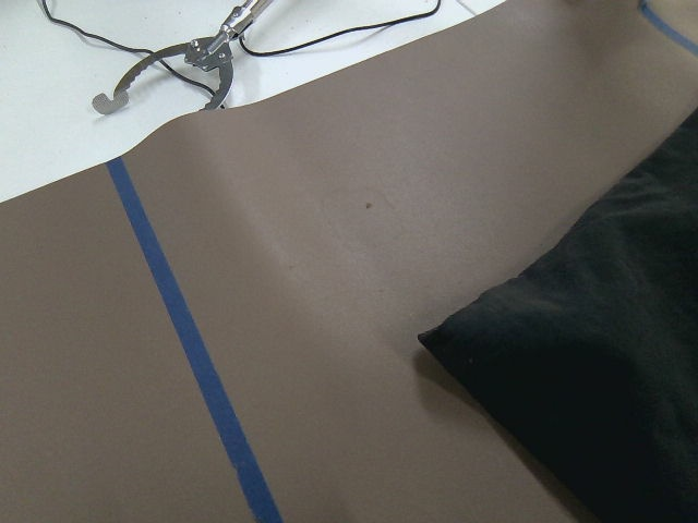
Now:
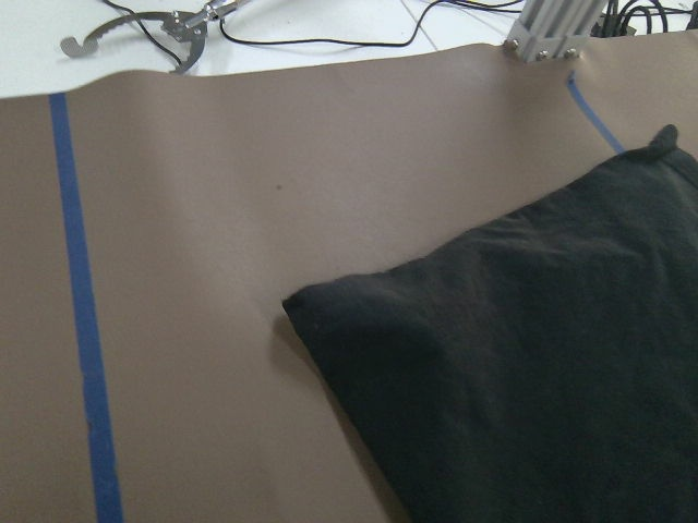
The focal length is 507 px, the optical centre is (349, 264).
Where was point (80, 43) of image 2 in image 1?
[110, 97]
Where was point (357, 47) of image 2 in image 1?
[384, 28]
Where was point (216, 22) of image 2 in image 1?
[236, 40]
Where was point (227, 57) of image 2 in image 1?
[256, 74]
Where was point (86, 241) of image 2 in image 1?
[191, 315]
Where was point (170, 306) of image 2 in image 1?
[298, 367]
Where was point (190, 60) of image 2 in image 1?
[223, 87]
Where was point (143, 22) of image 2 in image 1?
[165, 60]
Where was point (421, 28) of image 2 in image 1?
out of view
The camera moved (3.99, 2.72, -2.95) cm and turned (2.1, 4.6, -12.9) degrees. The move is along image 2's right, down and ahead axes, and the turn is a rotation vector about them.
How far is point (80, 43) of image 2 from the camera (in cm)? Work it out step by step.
Same point in image 1: (110, 97)
Lens distortion: small
Without the rotation = (110, 97) rotated by (-2.1, -4.6, 12.9) degrees = (105, 56)
Parallax in x = 105 - 80 = 25 px
Pixels from centre = 105 - 349 = -244 px
Depth = (focal length * move right - pixels from centre * move ahead) / parallax = (507 * 3.99 - (-244) * (-2.95)) / 25 = (2022.93 - 719.8) / 25 = 1303.13 / 25 = 52.1 cm
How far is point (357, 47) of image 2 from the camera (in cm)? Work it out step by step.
Same point in image 1: (384, 28)
Lens distortion: small
Without the rotation = (384, 28) rotated by (-2.1, -4.6, 12.9) degrees = (392, 60)
Parallax in x = 392 - 357 = 35 px
Pixels from centre = 392 - 349 = 43 px
Depth = (focal length * move right - pixels from centre * move ahead) / parallax = (507 * 3.99 - 43 * (-2.95)) / 35 = (2022.93 - (-126.85)) / 35 = 2149.78 / 35 = 61.4 cm
